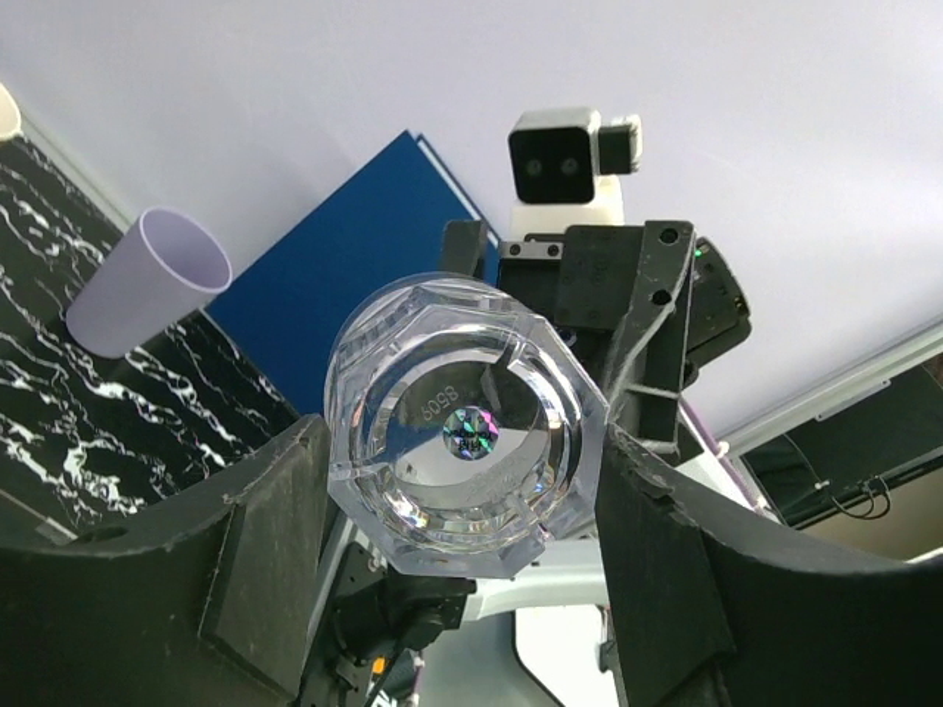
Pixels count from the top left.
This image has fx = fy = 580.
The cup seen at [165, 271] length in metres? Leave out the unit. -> 0.144
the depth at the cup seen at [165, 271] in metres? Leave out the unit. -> 0.447
